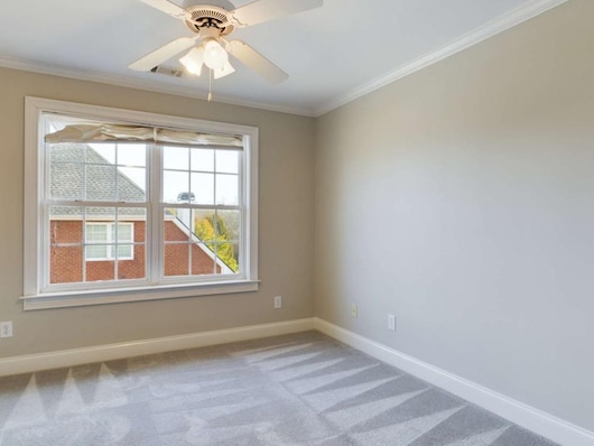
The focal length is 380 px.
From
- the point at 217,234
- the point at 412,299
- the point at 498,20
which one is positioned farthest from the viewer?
the point at 217,234

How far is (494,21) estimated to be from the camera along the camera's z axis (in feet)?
7.65

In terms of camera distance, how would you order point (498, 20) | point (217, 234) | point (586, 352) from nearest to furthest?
point (586, 352)
point (498, 20)
point (217, 234)

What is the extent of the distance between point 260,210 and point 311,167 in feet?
2.54

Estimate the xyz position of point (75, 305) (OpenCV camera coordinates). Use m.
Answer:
(-1.83, 0.68, 3.06)

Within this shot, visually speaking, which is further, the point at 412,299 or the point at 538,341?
the point at 412,299

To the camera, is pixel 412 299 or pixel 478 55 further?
pixel 412 299

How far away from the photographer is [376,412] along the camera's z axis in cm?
236

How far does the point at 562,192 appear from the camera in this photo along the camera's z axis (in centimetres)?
206

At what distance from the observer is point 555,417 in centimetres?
209

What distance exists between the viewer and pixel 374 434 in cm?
212

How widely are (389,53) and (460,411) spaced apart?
8.17 feet

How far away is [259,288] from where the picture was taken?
152 inches

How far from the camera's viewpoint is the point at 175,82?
3312mm

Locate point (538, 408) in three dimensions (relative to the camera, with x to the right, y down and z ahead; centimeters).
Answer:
(136, 105, 216)

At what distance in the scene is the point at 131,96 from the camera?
3.28m

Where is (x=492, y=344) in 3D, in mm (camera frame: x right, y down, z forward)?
(1231, 766, 2403)

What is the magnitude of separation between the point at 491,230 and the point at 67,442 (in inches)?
108

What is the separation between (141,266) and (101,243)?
0.40 metres

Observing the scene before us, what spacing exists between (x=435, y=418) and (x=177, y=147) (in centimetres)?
299

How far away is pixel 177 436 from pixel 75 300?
162cm

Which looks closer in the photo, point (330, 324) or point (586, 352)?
point (586, 352)

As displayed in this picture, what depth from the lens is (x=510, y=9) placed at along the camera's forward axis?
87.3 inches
